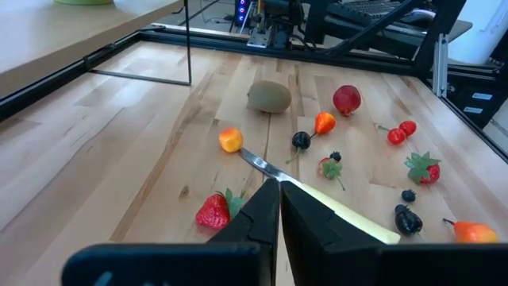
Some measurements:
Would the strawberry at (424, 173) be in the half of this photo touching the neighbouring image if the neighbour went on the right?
Yes
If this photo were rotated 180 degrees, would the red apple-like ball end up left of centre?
Yes
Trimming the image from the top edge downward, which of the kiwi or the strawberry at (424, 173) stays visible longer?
The strawberry
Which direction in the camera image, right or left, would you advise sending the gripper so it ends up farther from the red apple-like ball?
Left
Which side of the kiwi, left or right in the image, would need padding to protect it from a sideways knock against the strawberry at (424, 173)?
Right
